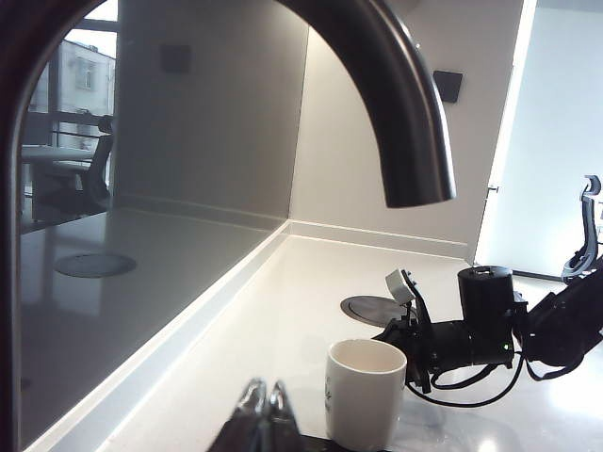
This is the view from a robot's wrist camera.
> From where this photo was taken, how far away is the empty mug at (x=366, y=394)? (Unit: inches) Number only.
17.4
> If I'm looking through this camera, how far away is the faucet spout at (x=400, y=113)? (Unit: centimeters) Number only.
13.8
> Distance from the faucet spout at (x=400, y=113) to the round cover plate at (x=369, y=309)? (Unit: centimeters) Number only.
74.4
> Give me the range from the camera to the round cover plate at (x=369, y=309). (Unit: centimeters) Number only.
84.9
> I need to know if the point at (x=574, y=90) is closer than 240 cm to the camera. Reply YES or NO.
NO
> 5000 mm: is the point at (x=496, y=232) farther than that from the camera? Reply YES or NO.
NO
